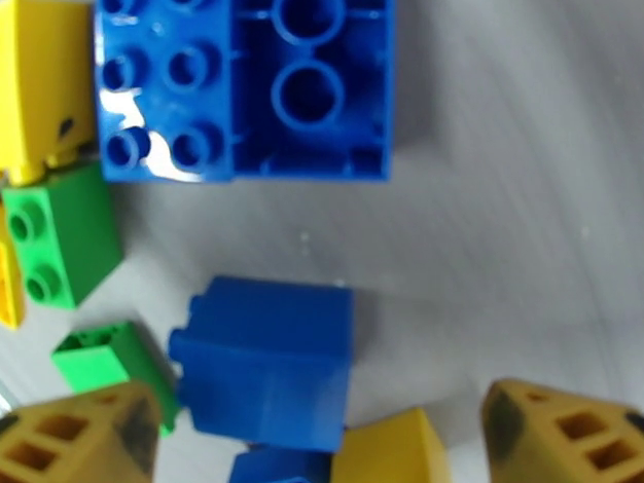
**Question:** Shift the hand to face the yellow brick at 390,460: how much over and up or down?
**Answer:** 1.7 cm right and 3.4 cm down

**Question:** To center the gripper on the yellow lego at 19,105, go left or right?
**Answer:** left

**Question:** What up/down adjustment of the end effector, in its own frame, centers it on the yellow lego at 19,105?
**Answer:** 6.9 cm up

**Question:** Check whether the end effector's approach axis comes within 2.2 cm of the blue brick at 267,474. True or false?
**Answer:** false

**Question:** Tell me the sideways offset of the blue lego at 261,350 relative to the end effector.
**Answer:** 1.6 cm left

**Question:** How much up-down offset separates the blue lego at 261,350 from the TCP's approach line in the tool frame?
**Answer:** 1.6 cm up

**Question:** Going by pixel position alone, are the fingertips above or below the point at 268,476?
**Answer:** above

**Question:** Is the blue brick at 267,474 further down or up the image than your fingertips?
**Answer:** down

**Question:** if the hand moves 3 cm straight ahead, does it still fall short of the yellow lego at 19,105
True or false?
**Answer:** false

